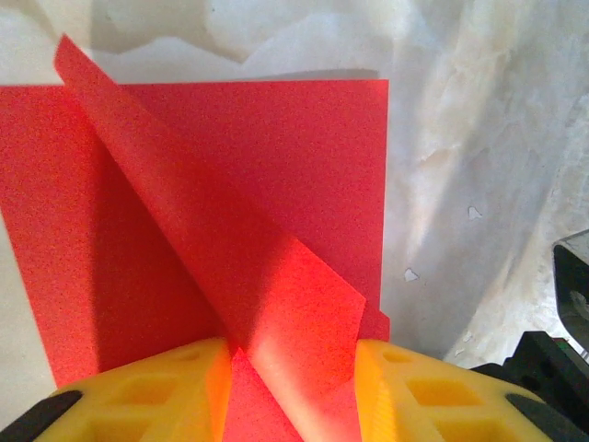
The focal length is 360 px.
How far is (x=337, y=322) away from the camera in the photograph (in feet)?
0.29

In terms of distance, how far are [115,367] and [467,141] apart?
15.2 cm

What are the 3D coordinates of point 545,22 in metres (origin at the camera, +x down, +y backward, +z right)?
(-0.100, -0.178, 0.128)

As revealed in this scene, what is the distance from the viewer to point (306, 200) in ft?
0.33

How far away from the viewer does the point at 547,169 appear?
0.23m

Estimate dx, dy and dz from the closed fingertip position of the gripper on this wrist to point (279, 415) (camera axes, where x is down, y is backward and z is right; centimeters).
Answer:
(2.5, -1.7, -0.4)

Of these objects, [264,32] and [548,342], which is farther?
[548,342]

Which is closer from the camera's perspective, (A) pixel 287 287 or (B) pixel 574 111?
(A) pixel 287 287

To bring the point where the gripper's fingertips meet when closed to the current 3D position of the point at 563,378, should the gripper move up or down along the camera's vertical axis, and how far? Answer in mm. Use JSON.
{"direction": "down", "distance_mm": 23}

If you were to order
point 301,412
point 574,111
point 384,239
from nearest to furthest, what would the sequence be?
point 301,412 < point 384,239 < point 574,111

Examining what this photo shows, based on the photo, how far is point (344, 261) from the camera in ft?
0.39

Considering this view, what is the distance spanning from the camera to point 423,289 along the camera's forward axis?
0.509ft

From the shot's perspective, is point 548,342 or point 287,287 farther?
point 548,342

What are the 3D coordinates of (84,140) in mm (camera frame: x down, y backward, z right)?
(-15, -65, -37)

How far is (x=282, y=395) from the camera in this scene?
0.09m

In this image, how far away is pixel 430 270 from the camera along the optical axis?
0.15m

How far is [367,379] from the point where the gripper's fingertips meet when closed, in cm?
2.1

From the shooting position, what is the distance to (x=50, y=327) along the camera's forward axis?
6.7 centimetres

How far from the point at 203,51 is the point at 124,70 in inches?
0.67

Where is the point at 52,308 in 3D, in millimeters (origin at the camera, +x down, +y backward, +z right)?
(16, -67, -44)

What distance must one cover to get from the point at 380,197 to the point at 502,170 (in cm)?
9.8

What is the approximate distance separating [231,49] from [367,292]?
0.09 meters

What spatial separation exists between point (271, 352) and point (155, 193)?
0.04m

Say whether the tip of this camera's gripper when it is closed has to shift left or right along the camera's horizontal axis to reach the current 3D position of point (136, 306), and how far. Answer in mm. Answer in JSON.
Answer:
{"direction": "left", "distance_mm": 33}

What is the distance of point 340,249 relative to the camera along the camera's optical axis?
0.379 feet

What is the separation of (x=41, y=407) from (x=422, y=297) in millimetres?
138

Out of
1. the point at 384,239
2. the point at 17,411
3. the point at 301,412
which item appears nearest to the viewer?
the point at 17,411
